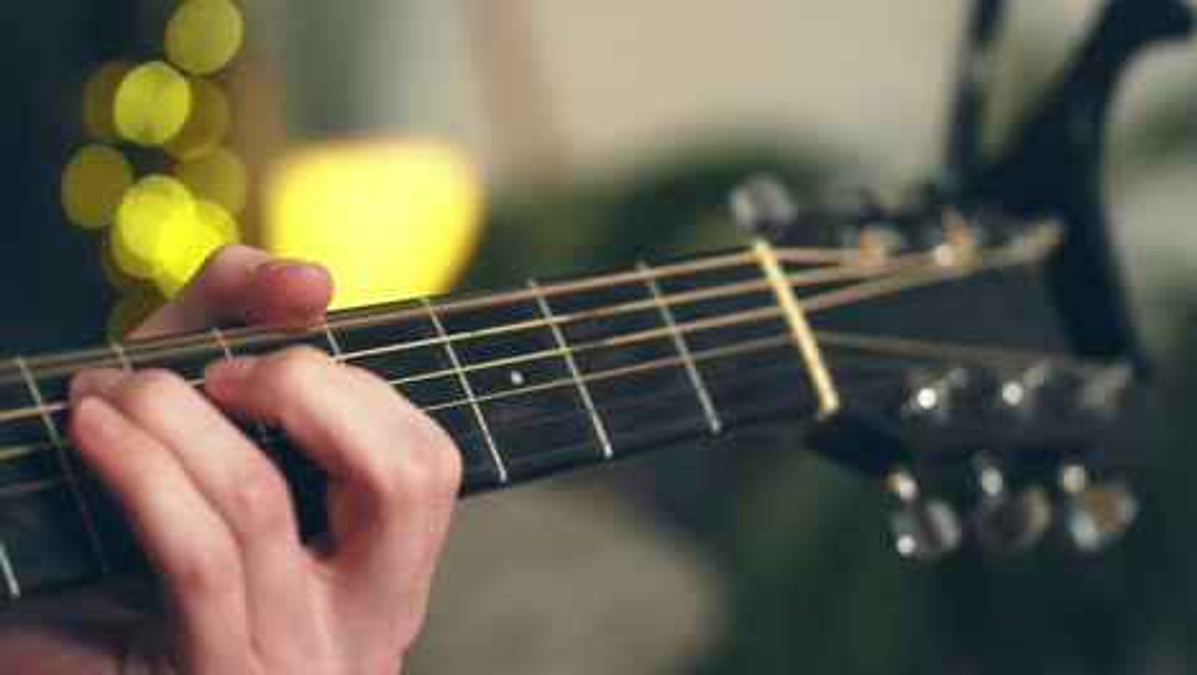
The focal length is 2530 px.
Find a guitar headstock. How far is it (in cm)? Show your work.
Pixel: (952, 369)
Edge pixels: (768, 180), (1095, 548)
Size in pixels = √((1095 - 768)² + (548 - 180)²) = 492 px
Real size ≈ 12.4 cm
Depth = focal length · real size / size in pixels = 2530 · 12.4 / 492 = 63.8 cm
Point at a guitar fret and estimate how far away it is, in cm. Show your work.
Pixel: (67, 471)
Edge pixels: (21, 359), (108, 574)
Size in pixels = √((108 - 21)² + (574 - 359)²) = 232 px
Real size ≈ 4.3 cm
Depth = focal length · real size / size in pixels = 2530 · 4.3 / 232 = 46.9 cm
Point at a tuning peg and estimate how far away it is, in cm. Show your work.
Pixel: (1009, 512)
Edge pixels: (975, 458), (1029, 545)
Size in pixels = √((1029 - 975)² + (545 - 458)²) = 102 px
Real size ≈ 2.6 cm
Depth = focal length · real size / size in pixels = 2530 · 2.6 / 102 = 64.5 cm
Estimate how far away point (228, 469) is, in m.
0.477
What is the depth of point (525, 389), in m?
0.535
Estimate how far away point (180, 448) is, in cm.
47.4
